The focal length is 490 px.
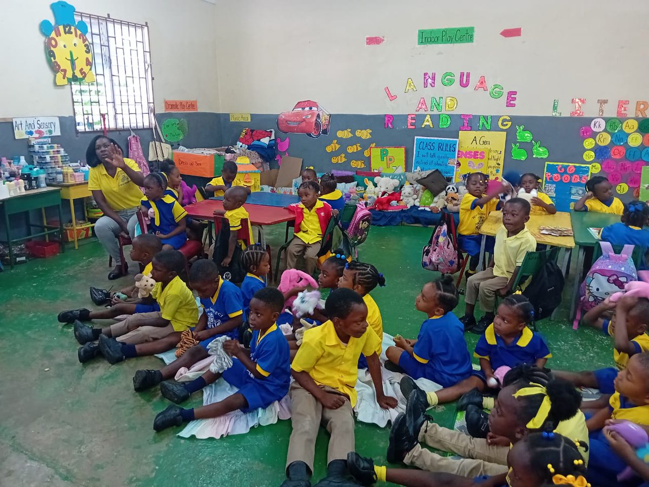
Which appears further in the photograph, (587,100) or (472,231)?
(587,100)

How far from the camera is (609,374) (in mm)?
3021

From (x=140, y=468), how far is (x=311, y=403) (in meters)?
0.96

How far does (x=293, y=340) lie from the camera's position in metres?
3.55

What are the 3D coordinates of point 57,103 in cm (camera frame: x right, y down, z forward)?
(-360, -189, 656)

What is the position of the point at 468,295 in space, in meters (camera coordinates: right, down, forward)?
(1.25, 0.45, 4.23)

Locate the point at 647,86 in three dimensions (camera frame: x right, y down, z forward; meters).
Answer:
(4.55, -2.21, 6.87)

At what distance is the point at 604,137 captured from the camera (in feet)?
23.6

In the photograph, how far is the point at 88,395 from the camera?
3.19 meters

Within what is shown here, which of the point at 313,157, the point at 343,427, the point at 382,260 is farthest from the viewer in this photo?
the point at 313,157

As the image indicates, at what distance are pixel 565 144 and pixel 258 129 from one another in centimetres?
546

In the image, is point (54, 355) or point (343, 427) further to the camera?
point (54, 355)

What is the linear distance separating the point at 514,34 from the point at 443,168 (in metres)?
2.25

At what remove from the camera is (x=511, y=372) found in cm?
254

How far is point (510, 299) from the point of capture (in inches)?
117

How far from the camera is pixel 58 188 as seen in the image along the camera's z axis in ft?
19.8

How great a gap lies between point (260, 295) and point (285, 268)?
2775mm

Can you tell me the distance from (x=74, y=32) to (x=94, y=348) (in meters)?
5.03

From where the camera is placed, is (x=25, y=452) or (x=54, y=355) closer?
(x=25, y=452)

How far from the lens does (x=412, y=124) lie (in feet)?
27.3

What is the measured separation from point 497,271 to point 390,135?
16.2 ft

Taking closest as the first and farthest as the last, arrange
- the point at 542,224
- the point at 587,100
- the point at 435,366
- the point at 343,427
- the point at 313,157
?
the point at 343,427 < the point at 435,366 < the point at 542,224 < the point at 587,100 < the point at 313,157

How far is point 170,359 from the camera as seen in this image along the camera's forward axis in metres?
3.57
